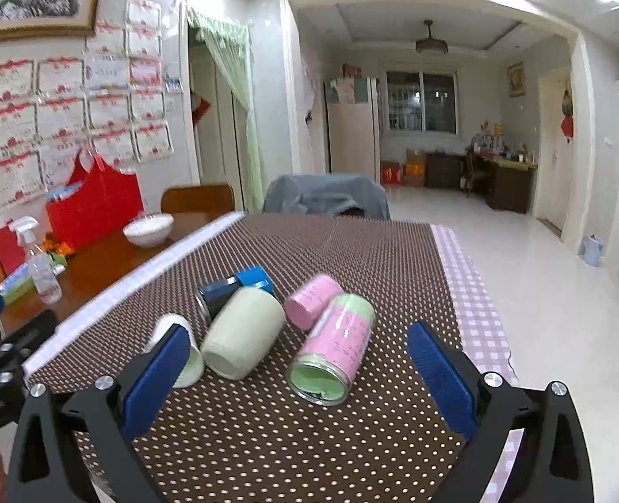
I'd like the distance from the camera to pixel (175, 439). Give it in inches.
8.4 in.

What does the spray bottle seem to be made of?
Clear plastic

Depth-wise, which is further back, pixel (478, 332) or the pink-and-green cup at (334, 351)?
Pixel (478, 332).

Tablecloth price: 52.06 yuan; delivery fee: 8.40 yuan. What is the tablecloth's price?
52.06 yuan

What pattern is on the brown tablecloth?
It has small, light polka dots all over.

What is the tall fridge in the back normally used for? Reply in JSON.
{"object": "fridge", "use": "keeping food and drinks cold"}

